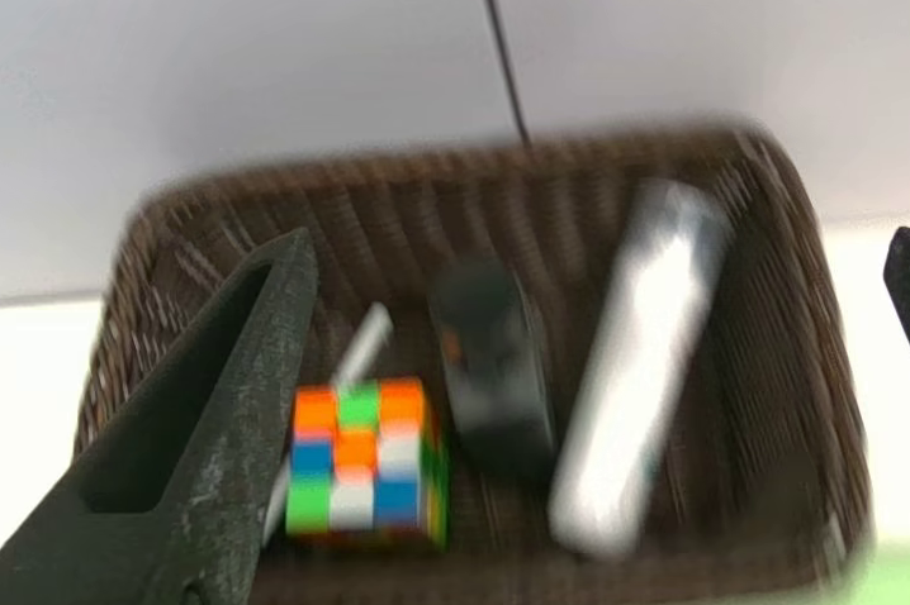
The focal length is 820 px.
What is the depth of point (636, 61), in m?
0.337
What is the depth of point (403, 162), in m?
0.373
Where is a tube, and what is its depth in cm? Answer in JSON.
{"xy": [636, 368], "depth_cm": 38.5}
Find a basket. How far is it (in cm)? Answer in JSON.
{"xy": [799, 332], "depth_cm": 31.1}
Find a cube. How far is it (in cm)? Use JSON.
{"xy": [359, 443], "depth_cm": 34.4}
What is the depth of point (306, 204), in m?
0.384
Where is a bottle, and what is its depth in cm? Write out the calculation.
Pixel: (491, 382)
Endpoints: (446, 385), (543, 366)
Span in pixels = √((543 − 446)² + (385 − 366)²) = 99 px
True span ≈ 3.8 cm
Distance from the camera = focal length × true span / span in pixels = 820 × 3.8 / 99 = 31.5 cm
